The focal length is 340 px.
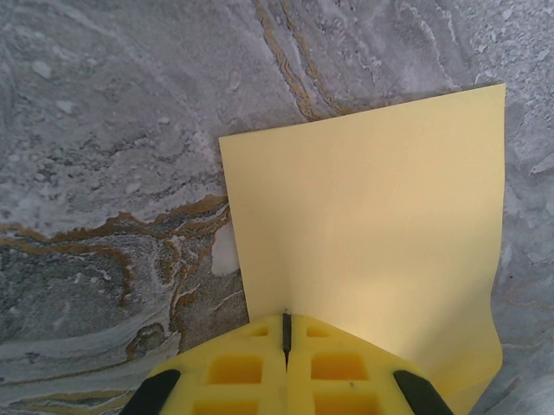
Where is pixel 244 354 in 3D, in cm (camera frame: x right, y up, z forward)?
(-0.8, -3.0, 7.1)

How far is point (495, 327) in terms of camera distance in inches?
5.42

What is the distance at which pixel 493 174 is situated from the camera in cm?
11.5

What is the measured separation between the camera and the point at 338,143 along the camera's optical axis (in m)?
0.087

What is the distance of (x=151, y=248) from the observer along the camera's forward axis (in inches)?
2.96

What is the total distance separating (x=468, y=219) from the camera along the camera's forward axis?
0.374ft

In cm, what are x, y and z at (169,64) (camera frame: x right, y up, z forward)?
(-2.3, 2.9, 6.8)

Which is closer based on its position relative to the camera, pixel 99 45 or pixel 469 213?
pixel 99 45

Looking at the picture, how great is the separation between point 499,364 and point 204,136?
0.156 meters

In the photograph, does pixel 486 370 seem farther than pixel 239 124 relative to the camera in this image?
Yes

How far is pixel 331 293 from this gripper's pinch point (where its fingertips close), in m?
0.017

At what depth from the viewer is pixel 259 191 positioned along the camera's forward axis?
0.082 metres

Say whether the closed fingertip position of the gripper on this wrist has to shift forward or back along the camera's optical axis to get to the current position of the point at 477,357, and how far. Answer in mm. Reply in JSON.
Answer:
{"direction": "forward", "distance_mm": 43}

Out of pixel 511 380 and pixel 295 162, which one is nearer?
pixel 295 162

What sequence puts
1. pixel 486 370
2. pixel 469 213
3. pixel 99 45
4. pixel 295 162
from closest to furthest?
1. pixel 99 45
2. pixel 295 162
3. pixel 469 213
4. pixel 486 370

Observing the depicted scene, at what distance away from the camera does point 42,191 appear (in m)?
0.064

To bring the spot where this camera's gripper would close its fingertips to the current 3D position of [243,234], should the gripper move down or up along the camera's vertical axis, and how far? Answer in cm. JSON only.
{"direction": "up", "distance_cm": 2.8}

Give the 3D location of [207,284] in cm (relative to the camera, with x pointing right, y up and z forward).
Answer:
(-1.8, -1.9, 8.2)

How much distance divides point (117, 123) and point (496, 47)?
0.360 ft

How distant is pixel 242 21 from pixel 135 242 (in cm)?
5.3

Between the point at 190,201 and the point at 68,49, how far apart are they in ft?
0.119

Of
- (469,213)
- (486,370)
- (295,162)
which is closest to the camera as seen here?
(295,162)

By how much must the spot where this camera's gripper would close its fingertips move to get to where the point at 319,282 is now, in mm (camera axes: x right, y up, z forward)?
(9, 14, 2)

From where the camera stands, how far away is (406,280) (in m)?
0.108

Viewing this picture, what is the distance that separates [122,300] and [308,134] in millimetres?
58

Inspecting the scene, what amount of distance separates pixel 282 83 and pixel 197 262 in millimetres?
46

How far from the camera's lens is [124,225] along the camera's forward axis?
72 mm
